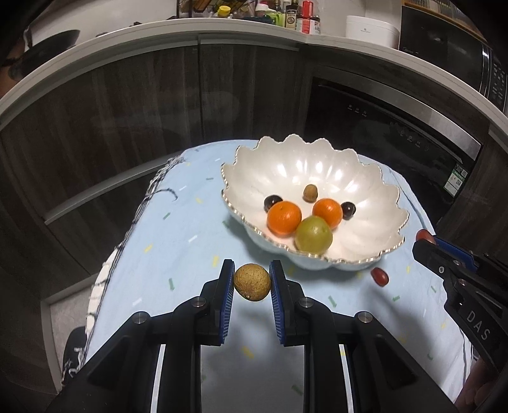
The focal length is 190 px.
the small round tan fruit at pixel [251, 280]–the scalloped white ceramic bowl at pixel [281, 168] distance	286 mm
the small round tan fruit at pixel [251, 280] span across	22 mm
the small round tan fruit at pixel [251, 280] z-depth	103 mm
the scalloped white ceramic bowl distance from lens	354 mm
